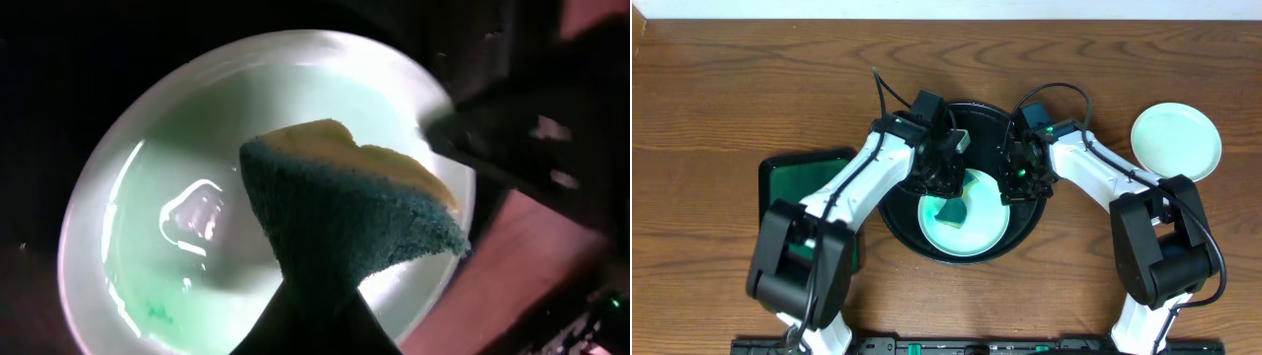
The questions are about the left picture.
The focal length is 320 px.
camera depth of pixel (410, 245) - 82 millimeters.
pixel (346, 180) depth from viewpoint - 74 millimeters.
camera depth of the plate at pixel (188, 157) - 126 millimeters.
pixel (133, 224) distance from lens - 126 millimeters.
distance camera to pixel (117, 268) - 129 millimeters.
